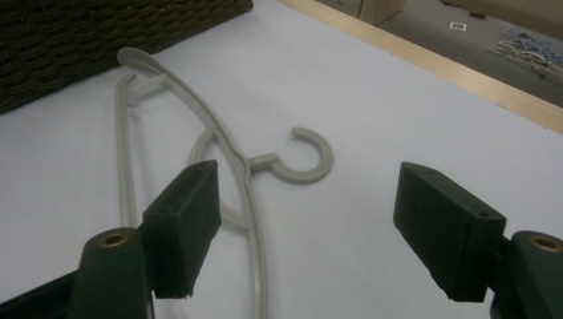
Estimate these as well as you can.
**Question:** What's the distance from my viewpoint to the surface at (x=494, y=41)?
(a) 349.7 cm (b) 179.7 cm
**Answer:** b

**Question:** What's the distance from my viewpoint to the surface at (x=468, y=37)?
(a) 182.2 cm (b) 83.5 cm
**Answer:** a

**Question:** What's the distance from my viewpoint to the surface at (x=545, y=219)?
(a) 24.2 cm (b) 38.3 cm
**Answer:** a

**Question:** What's the distance from my viewpoint to the surface at (x=383, y=85)?
(a) 35.5 cm (b) 66.1 cm
**Answer:** a

